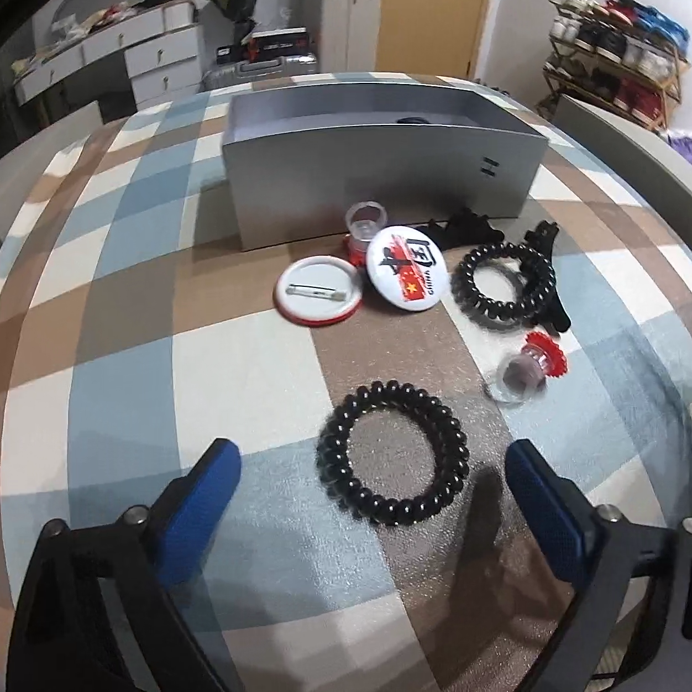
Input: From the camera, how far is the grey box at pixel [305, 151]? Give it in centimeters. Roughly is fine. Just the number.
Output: 13
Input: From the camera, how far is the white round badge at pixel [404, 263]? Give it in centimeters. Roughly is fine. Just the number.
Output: 15
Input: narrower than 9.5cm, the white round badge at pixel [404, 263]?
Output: yes
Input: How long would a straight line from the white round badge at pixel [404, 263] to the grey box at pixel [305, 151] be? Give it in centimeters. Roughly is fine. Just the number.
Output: 7
